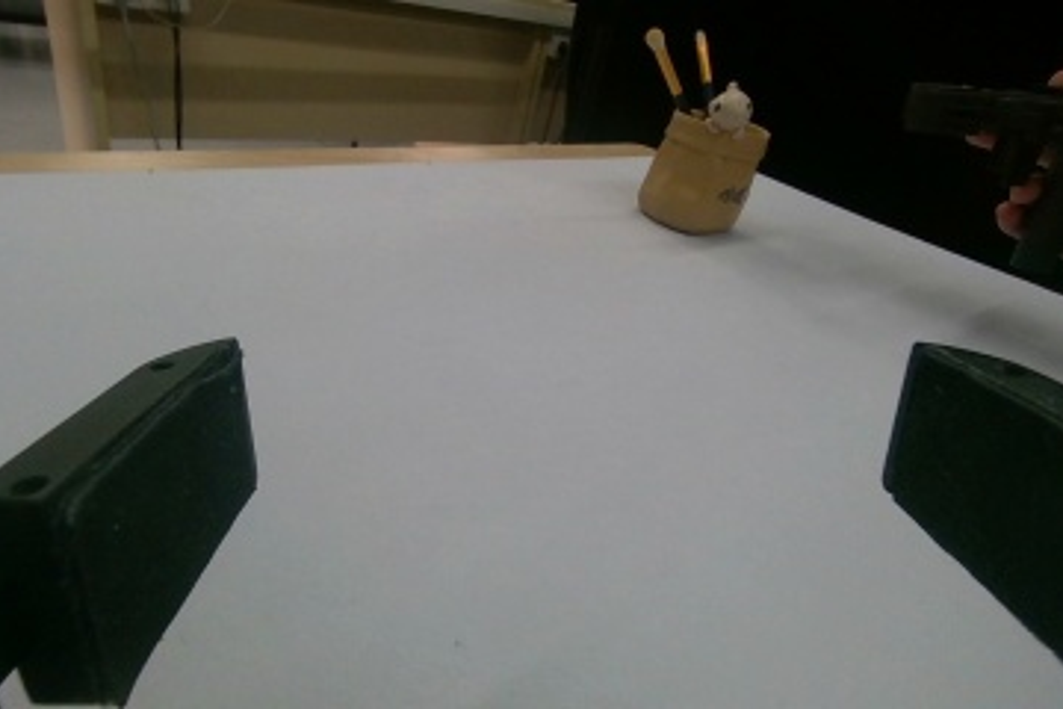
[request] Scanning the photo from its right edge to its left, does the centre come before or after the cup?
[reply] After.
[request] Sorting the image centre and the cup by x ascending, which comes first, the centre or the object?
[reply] The centre.
